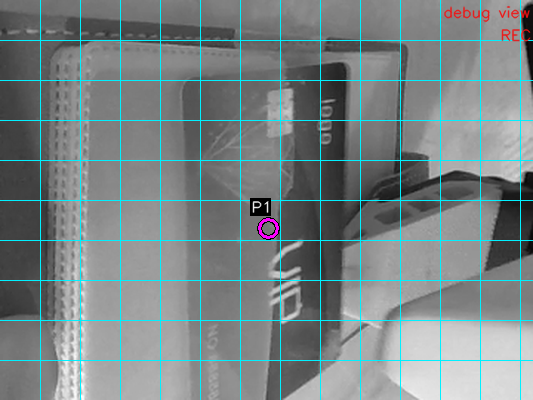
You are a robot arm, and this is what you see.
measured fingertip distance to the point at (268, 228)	47 mm
